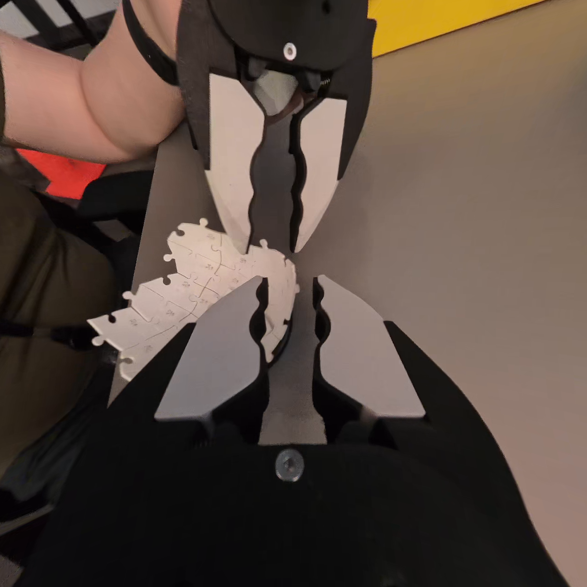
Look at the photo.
(1) is point column 253, row 7 more distant from the lens than point column 455, row 162
A: No
B: Yes
Solution: A
(2) In terms of distance from the camera, by what margin does point column 397, row 190 exceed point column 380, row 416?
A: 14.8 cm
B: 21.4 cm
Solution: A
(3) Tell me which of point column 393, row 275 and point column 230, row 341 is more distant from the lens.
A: point column 230, row 341
B: point column 393, row 275
Solution: B
(4) What's the distance to point column 134, row 105 from the camera position?
A: 12.1 cm
B: 25.1 cm
Solution: B
(5) What's the spatial distance between point column 380, row 416 and point column 455, row 162?
A: 45.1 cm
B: 87.0 cm
C: 23.4 cm
Solution: C
(6) What's the spatial distance between point column 397, row 190 and point column 393, row 275?
A: 2.4 cm
B: 4.3 cm
C: 1.3 cm
D: 8.0 cm
Solution: D
